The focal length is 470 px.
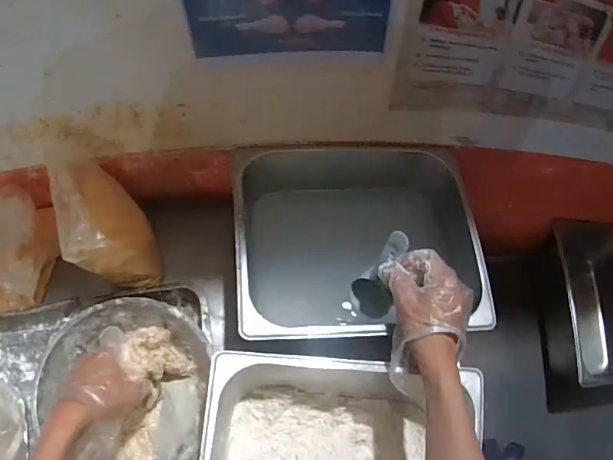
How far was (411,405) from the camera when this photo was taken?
2.014 feet

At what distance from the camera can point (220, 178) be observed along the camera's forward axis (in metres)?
0.665

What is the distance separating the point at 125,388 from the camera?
0.459 meters

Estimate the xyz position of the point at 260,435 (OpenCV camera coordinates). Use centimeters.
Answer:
(-5.1, 26.3, 56.5)

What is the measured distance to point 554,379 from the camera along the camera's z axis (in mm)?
846

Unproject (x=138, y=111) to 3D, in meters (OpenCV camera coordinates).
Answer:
(-0.193, -0.148, 0.533)

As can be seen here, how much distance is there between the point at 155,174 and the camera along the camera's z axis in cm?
63.2

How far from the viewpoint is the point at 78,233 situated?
0.504 metres

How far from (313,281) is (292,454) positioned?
0.256 m

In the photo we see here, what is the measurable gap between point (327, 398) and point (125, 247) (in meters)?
0.338

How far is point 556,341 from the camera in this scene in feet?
2.953

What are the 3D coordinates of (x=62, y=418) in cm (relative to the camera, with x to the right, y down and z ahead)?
(-23.4, 18.5, 38.9)

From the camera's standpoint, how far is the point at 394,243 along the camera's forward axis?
54.8 cm

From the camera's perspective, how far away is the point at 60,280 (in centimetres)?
65.9
